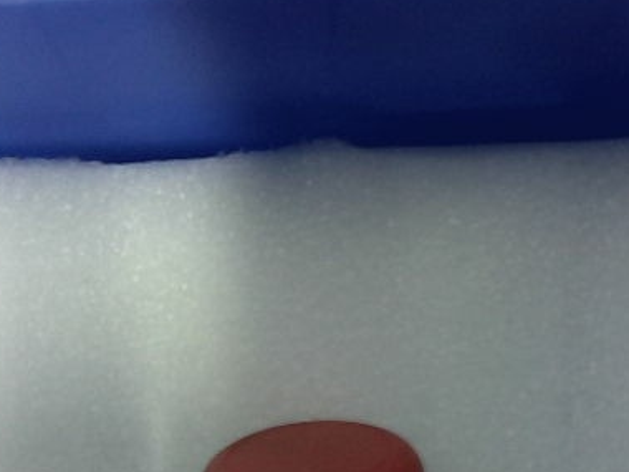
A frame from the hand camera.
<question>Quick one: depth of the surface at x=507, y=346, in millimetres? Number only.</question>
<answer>150</answer>
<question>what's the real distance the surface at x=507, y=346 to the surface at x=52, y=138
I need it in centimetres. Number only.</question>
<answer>9.6</answer>
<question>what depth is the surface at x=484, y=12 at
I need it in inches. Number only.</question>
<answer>4.7</answer>
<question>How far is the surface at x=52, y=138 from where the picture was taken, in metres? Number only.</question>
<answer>0.144</answer>
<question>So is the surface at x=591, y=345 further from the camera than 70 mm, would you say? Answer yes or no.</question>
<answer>Yes.</answer>
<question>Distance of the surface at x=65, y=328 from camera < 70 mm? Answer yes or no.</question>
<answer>No.</answer>
